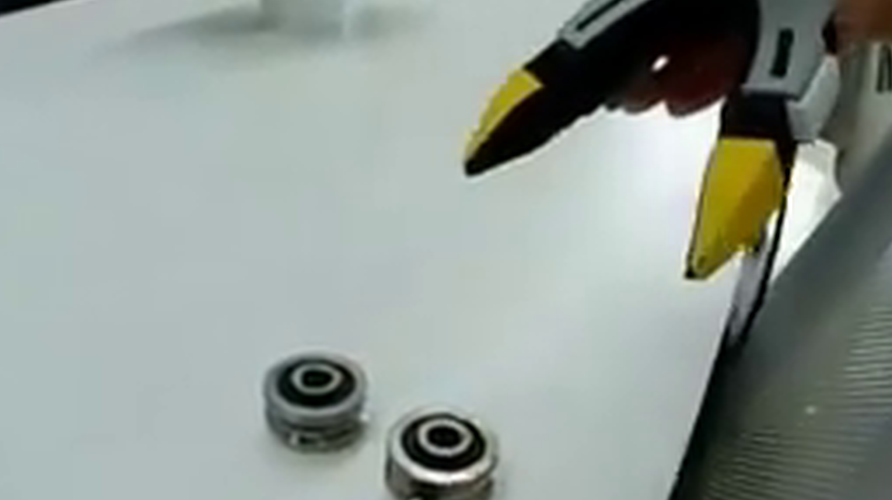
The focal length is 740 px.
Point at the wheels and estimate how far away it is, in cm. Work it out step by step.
Position in the image: (316, 403)
Endpoints: (264, 402), (365, 402)
Size in pixels = 365 - 264 = 101 px
True size ≈ 4.1 cm
Depth = focal length × true size / size in pixels = 740 × 4.1 / 101 = 30.0 cm
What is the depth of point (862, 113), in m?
0.88
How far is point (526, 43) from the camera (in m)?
0.92
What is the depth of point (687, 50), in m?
0.28
